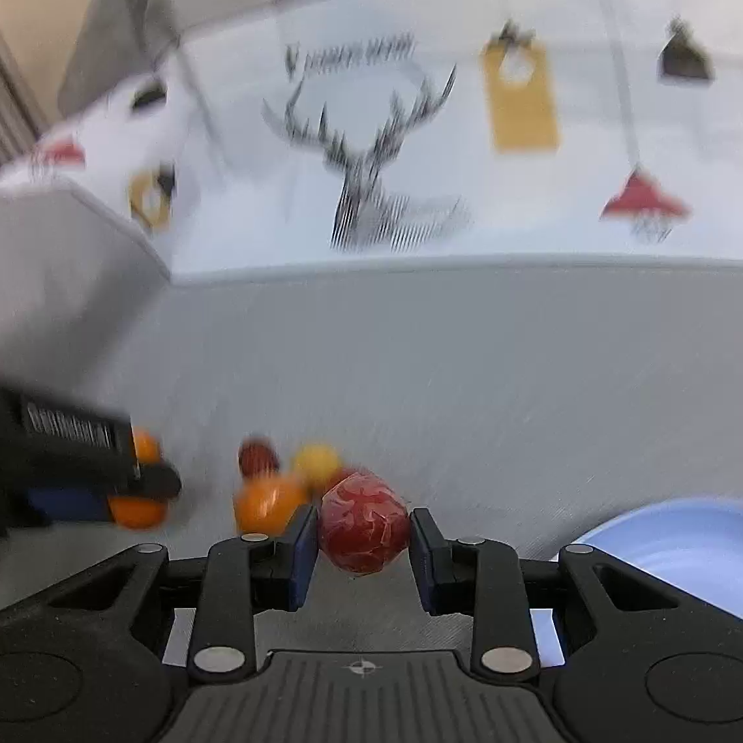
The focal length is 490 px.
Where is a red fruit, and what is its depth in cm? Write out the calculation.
Pixel: (363, 533)
Edge pixels: (327, 554), (395, 494)
Size in the image = sqrt((395 - 327)^2 + (554 - 494)^2) = 91 px
Actual size ≈ 2.7 cm
Depth = focal length * actual size / size in the image = 490 * 2.7 / 91 = 14.5 cm
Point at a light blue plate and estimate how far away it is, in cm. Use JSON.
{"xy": [736, 557], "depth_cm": 17.4}
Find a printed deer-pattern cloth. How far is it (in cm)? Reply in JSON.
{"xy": [316, 133], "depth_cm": 43.5}
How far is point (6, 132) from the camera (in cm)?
60.4
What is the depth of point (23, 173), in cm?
33.9
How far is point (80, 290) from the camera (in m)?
0.320
